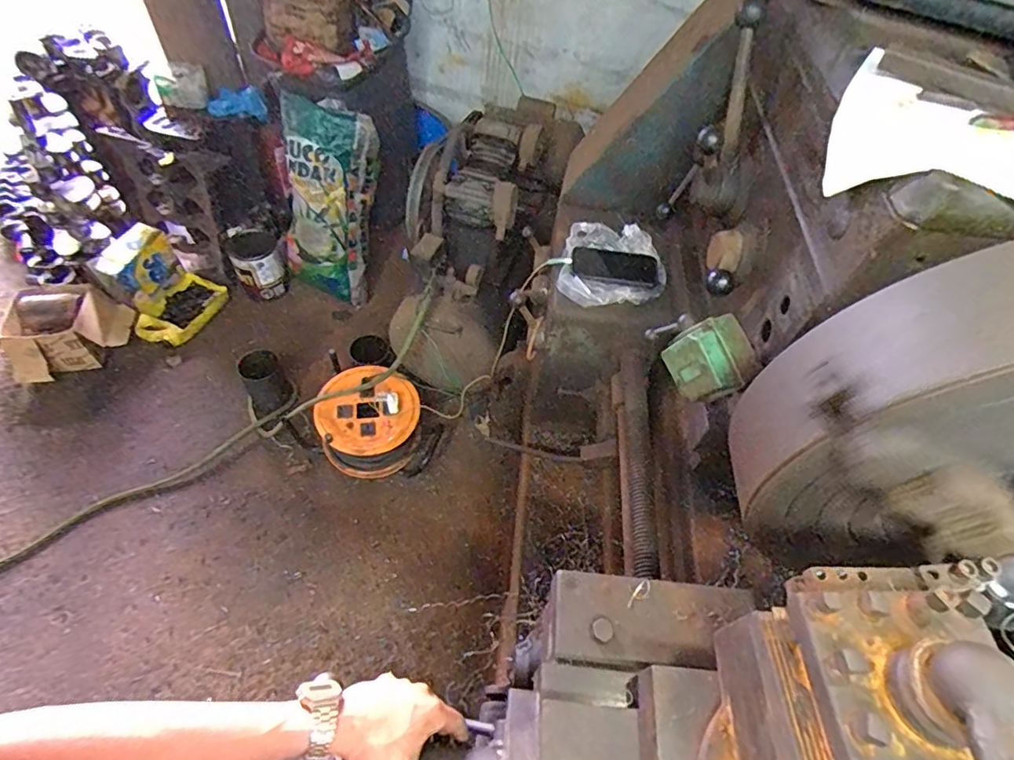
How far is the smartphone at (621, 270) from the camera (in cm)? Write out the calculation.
Opposite edges: (571, 262), (658, 273)
Physical size across the view ~ 17.1 cm
Size in pixels = sqrt((658 - 571)**2 + (273 - 262)**2) = 88 px
Focal length ~ 560 px
Depth = focal length * physical size / size in pixels = 560 * 17.1 / 88 = 108.8 cm
